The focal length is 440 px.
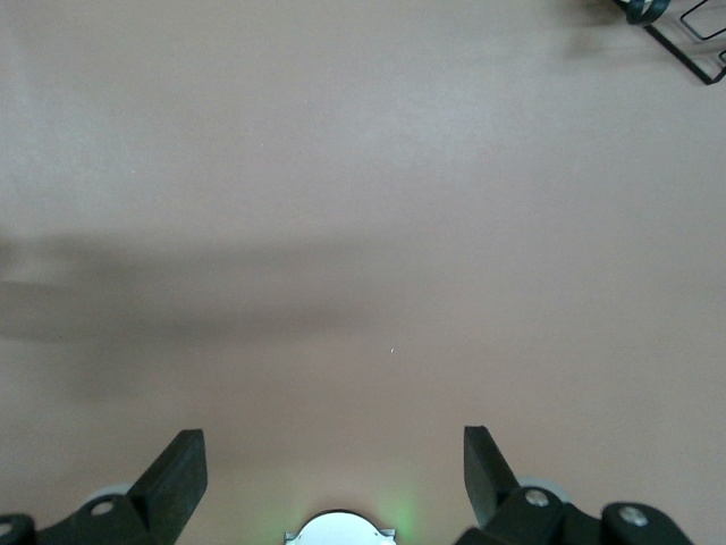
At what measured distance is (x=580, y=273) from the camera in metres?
0.625

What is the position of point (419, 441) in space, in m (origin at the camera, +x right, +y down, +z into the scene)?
(0.084, 0.263, 0.691)

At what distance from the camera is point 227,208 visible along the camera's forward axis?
2.003ft

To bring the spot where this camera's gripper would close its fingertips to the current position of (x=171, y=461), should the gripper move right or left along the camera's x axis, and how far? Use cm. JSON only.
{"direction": "left", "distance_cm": 4.5}

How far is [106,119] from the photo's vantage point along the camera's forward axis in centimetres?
58.5

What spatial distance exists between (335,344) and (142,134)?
0.395 meters

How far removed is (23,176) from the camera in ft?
1.980

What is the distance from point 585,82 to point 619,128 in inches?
3.05

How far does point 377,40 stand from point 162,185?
13.67 inches

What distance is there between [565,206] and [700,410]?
395 millimetres

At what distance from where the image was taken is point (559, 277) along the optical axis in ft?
2.057

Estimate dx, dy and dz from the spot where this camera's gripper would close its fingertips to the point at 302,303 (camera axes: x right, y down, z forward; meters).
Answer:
(-0.082, -0.017, 0.478)

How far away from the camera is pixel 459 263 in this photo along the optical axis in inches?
24.58

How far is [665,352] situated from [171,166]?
0.763 meters

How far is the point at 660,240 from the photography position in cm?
61.2

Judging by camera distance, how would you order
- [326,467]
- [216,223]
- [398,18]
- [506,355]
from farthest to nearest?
[326,467] > [506,355] > [216,223] > [398,18]

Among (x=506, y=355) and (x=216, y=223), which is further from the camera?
(x=506, y=355)

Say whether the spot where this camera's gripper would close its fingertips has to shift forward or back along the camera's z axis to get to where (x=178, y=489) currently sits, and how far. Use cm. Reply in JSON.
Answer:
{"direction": "back", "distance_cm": 3.7}

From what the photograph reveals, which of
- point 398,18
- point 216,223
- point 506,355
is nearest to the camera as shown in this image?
point 398,18

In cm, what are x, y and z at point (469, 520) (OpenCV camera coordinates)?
(17.2, 41.0, 72.5)

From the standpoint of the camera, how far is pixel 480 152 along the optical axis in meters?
0.589

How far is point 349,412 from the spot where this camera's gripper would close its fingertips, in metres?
0.540

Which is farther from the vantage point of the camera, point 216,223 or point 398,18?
point 216,223

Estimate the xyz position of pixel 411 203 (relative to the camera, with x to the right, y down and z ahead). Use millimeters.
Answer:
(62, -97, 606)

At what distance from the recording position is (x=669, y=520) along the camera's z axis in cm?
9.6

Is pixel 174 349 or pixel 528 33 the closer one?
pixel 528 33

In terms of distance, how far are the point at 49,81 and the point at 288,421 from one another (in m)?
0.581
